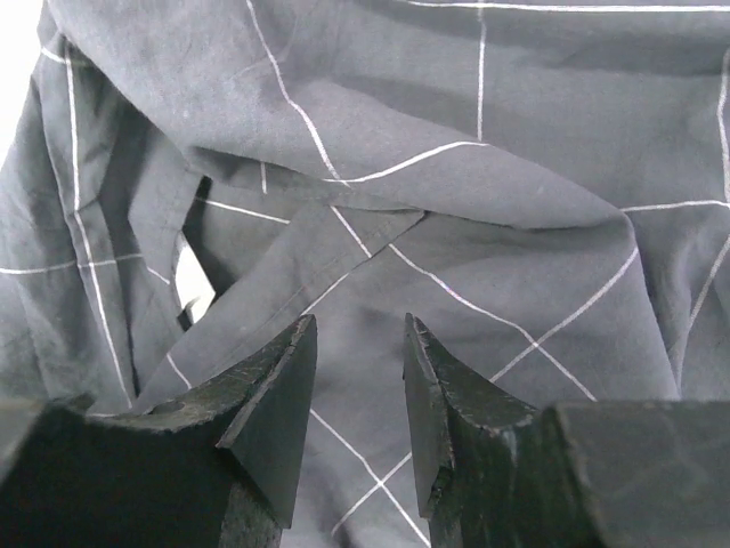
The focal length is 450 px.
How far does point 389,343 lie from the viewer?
196 millimetres

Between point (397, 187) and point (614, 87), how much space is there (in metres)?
0.10

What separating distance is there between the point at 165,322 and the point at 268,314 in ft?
0.18

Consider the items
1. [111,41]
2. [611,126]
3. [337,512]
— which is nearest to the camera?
[111,41]

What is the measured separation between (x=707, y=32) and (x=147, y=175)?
0.22m

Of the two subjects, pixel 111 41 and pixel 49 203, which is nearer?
pixel 111 41

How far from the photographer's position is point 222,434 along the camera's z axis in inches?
2.51

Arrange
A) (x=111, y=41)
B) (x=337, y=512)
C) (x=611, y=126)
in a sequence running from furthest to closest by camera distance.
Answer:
(x=337, y=512) → (x=611, y=126) → (x=111, y=41)

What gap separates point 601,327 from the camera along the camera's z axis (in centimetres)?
14.7

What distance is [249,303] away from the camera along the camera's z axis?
7.83 inches

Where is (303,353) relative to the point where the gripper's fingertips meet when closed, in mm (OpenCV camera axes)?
(-14, 4, -25)

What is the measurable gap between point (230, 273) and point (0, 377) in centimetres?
11.1

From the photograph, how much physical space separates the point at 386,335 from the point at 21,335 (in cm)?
15.9

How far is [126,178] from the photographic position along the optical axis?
19.2 cm

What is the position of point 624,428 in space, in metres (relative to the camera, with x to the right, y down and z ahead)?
(0.018, 0.011, 0.032)

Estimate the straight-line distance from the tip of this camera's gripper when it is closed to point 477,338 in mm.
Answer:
54

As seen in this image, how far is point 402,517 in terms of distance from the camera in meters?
0.20

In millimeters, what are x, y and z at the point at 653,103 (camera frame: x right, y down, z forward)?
(104, -63, 166)

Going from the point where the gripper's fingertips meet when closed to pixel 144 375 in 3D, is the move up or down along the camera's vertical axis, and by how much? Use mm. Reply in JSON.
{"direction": "down", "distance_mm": 33}

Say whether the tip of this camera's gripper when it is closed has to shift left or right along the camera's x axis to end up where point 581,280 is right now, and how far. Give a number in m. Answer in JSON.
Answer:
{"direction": "right", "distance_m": 0.075}

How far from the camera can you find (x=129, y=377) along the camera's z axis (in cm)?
21.9

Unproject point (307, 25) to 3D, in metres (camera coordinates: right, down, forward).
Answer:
(-0.027, -0.098, 0.177)

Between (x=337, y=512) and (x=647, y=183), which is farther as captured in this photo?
(x=337, y=512)

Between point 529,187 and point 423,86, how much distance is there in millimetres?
73

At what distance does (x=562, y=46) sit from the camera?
0.552 ft

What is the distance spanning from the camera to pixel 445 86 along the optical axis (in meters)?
0.18

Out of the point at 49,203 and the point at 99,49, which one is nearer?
the point at 99,49
